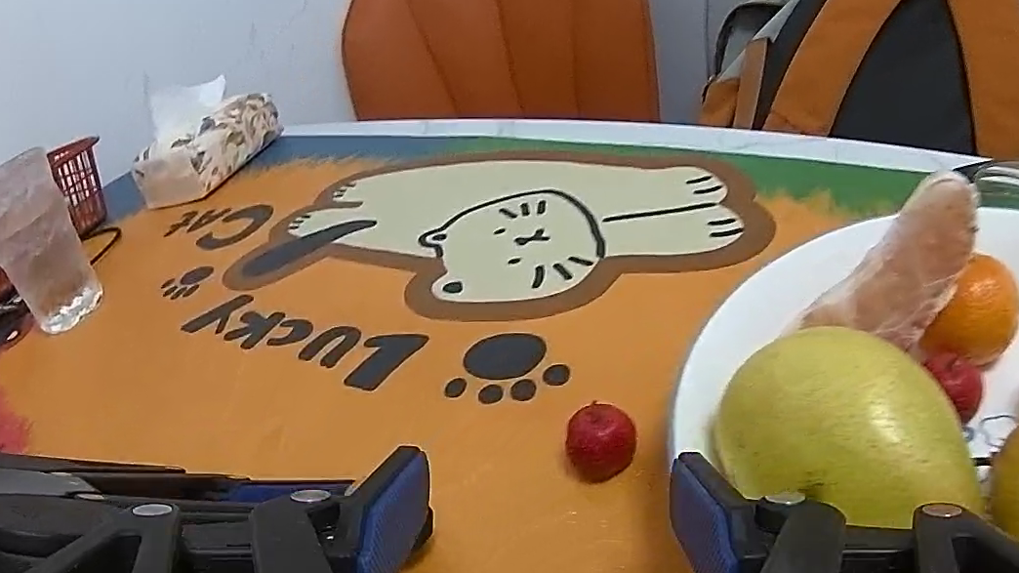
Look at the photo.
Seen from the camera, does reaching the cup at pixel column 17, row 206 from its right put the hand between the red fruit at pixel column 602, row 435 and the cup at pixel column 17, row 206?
Yes.
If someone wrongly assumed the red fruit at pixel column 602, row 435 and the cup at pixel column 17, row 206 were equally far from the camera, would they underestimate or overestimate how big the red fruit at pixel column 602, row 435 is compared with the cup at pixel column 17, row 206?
Overestimate.
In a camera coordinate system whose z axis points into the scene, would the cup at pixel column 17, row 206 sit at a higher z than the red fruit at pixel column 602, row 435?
Yes.
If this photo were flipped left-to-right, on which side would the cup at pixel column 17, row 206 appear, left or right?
Right.
